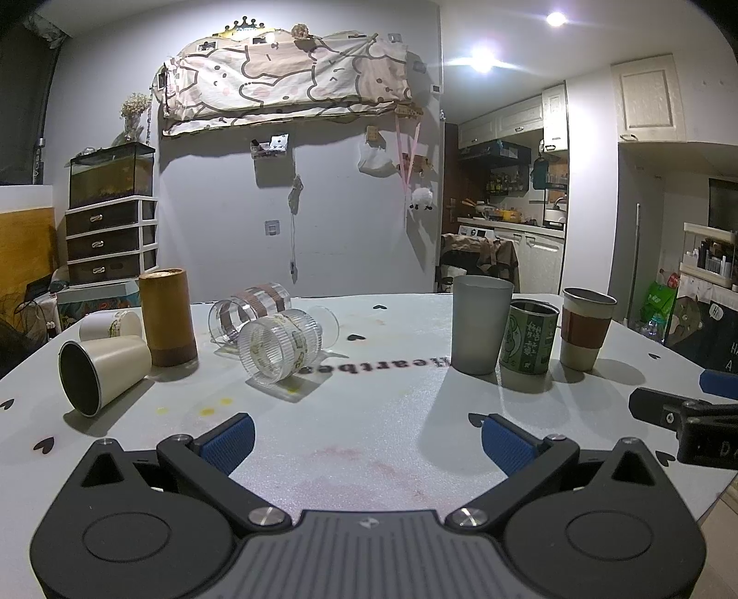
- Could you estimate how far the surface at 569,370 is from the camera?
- I'd estimate 41.8 cm.
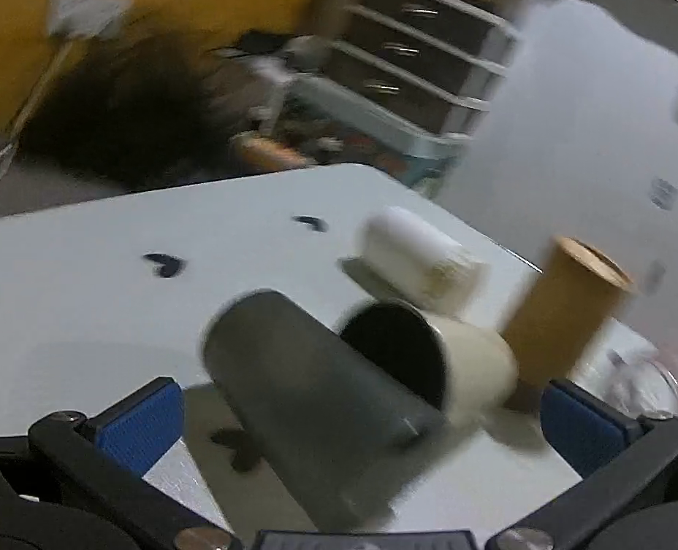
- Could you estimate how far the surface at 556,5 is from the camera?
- I'd estimate 106.3 cm.
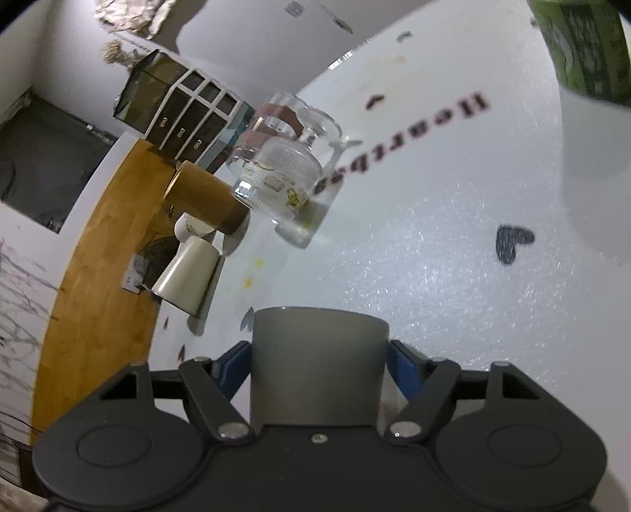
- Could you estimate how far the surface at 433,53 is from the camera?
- I'd estimate 25.3 cm.
